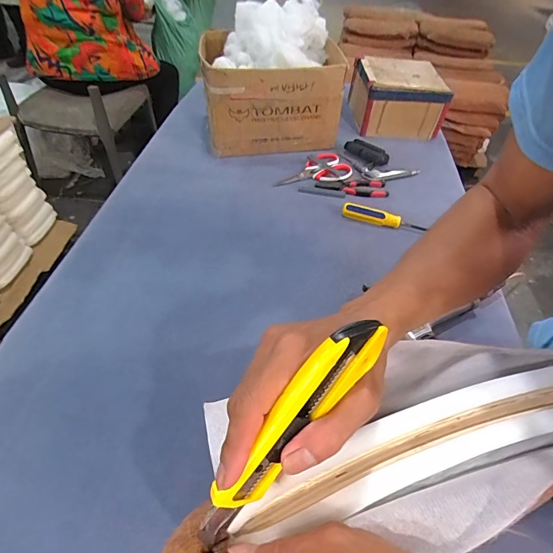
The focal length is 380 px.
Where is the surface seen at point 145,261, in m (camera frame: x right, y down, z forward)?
(-0.225, -0.026, 0.658)

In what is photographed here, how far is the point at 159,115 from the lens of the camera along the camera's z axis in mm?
2256

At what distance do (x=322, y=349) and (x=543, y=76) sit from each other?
269mm

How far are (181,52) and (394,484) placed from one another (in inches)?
94.77

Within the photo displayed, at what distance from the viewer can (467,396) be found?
29.2 cm

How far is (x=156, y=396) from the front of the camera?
49.7 cm

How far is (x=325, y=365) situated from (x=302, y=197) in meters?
0.634

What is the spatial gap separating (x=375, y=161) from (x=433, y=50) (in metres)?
1.746

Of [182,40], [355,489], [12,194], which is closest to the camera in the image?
[355,489]

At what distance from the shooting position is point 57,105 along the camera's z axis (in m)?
1.778

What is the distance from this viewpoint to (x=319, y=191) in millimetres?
820

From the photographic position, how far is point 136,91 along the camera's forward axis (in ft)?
6.221

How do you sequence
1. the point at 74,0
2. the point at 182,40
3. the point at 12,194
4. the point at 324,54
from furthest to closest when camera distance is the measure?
1. the point at 182,40
2. the point at 74,0
3. the point at 12,194
4. the point at 324,54

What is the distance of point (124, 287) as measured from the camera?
61.2cm

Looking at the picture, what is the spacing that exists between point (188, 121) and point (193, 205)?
0.443 meters

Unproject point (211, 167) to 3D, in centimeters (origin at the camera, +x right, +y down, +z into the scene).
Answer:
(-15.2, -25.3, 88.4)

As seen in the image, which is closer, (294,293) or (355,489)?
(355,489)

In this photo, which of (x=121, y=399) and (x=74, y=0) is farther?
(x=74, y=0)

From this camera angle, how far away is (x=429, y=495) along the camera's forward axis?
0.862 ft

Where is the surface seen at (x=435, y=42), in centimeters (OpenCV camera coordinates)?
(91.2, -134.4, 219.0)

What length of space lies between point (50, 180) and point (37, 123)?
0.483 m

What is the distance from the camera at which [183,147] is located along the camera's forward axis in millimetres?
946

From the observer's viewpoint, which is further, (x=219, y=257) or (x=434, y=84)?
(x=434, y=84)
